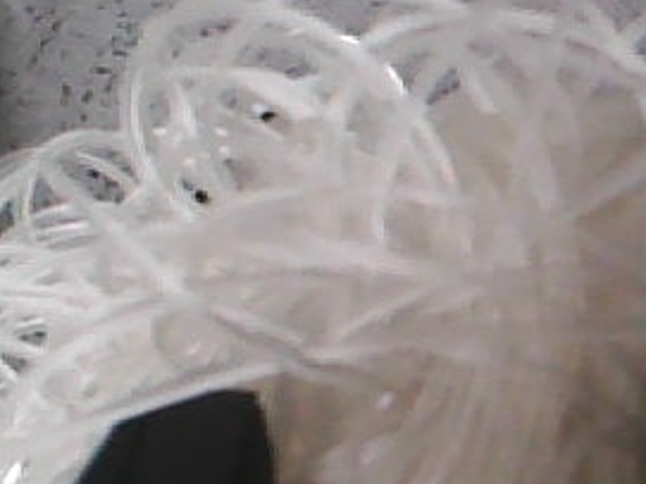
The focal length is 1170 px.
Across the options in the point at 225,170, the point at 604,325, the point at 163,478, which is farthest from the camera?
the point at 225,170

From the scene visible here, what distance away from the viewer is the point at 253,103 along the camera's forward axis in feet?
0.544

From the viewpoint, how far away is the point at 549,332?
0.379ft

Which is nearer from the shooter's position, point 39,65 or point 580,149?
point 580,149

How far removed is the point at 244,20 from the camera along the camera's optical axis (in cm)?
23.5

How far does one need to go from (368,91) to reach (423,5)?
9.8cm

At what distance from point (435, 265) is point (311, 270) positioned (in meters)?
0.014

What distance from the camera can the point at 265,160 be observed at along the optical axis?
0.470 ft

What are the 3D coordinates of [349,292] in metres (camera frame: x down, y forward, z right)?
(0.005, 0.123, 0.003)

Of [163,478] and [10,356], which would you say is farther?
[10,356]

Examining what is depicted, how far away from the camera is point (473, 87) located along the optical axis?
5.42 inches

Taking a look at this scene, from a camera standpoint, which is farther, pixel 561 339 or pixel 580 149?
pixel 580 149

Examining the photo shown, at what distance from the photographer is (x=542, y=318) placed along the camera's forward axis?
117 mm

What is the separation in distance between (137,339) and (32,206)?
0.098 meters

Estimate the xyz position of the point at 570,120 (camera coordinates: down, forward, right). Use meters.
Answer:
(-0.014, 0.138, 0.030)

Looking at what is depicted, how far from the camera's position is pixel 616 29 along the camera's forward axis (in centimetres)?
22.7

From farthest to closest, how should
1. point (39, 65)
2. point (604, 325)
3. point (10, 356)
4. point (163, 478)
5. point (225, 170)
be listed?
point (39, 65) → point (10, 356) → point (225, 170) → point (604, 325) → point (163, 478)

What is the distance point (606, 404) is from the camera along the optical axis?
11.3 centimetres

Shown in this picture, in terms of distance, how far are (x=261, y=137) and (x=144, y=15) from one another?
4.05 inches

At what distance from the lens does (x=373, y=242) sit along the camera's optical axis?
0.413ft

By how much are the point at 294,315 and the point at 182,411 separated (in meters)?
0.021

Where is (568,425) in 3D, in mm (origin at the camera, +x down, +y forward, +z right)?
(17, 110, 23)
